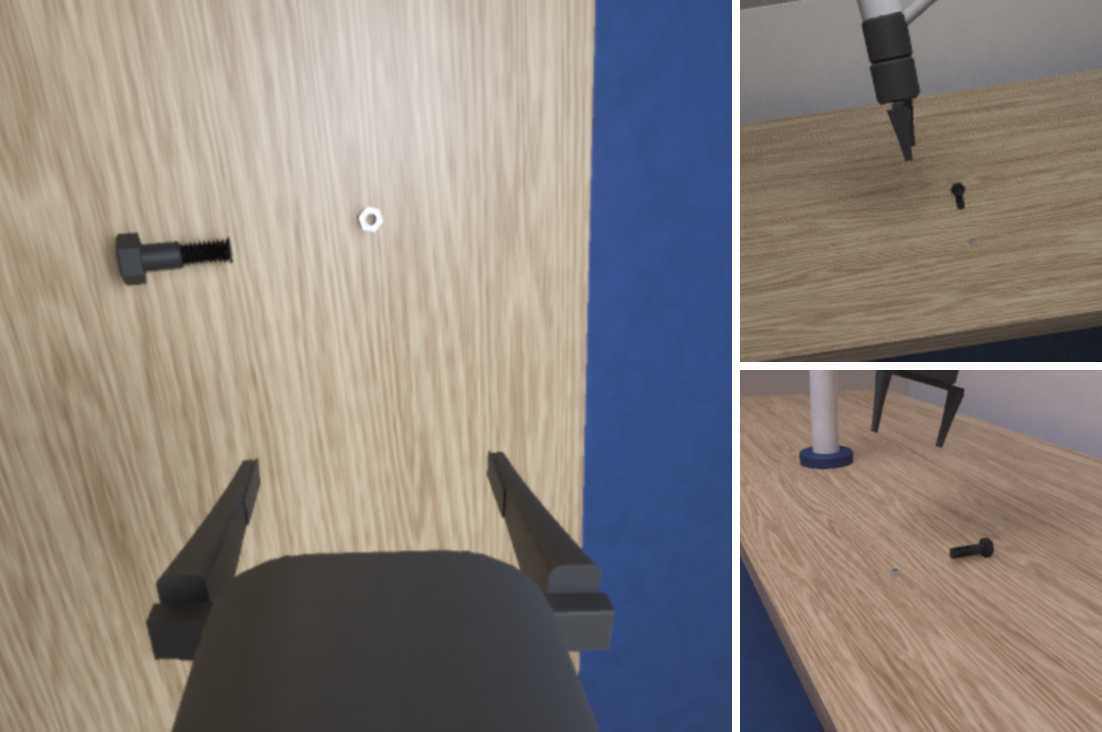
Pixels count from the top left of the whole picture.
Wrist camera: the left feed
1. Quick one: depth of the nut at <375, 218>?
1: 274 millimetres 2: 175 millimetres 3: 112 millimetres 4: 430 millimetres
1
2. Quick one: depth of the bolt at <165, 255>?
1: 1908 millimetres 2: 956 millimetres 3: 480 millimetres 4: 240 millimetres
4
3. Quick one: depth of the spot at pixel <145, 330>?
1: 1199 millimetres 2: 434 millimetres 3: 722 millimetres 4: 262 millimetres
4
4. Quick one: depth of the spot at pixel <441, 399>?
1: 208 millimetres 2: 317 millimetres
2
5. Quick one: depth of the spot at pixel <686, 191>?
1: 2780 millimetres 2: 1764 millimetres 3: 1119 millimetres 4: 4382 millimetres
3
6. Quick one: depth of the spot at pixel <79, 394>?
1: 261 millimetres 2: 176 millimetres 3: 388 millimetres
1
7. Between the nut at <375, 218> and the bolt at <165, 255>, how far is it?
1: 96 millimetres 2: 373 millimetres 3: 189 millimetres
1
